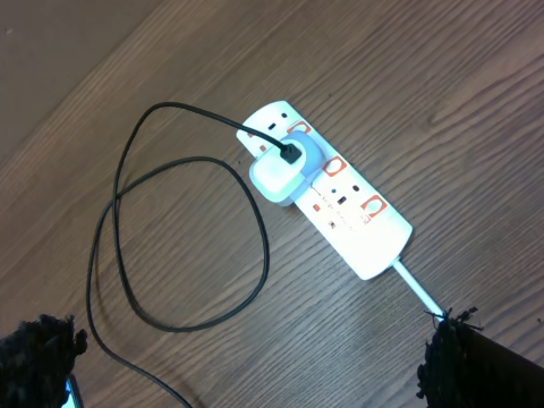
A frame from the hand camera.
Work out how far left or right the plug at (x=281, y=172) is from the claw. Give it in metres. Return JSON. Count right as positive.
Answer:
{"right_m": 0.02}
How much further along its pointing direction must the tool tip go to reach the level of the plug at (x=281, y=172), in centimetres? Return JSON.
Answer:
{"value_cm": 25}
